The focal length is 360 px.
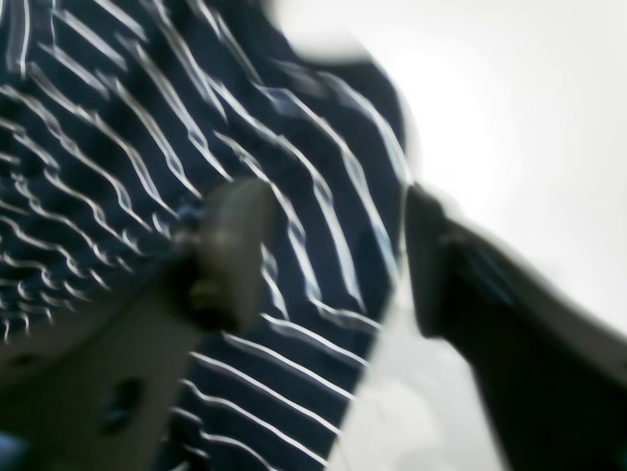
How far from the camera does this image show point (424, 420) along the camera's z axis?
231 millimetres

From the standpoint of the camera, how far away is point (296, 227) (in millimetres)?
246

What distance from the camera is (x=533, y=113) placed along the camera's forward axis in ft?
0.645

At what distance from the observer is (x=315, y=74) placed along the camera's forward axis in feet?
0.700

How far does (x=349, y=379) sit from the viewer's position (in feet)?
0.797

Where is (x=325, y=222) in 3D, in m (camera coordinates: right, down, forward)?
(0.008, -0.009, 0.239)

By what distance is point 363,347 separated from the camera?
238 millimetres

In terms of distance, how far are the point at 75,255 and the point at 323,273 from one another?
0.613 ft

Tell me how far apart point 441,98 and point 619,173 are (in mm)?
104

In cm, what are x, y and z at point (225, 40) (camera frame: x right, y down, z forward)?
(-5.3, -11.9, 22.1)

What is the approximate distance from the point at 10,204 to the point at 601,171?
1.314ft

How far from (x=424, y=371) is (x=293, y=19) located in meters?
0.243

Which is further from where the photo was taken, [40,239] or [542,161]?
[40,239]

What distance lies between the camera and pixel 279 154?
0.703ft

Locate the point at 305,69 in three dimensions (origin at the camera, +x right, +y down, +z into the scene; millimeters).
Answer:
(-5, -100, 216)

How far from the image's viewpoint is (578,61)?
7.42 inches

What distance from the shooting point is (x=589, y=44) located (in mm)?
187

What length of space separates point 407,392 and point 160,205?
0.673 feet

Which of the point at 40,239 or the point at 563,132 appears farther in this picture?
the point at 40,239

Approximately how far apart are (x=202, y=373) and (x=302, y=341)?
86 millimetres

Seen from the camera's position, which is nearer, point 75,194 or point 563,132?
point 563,132
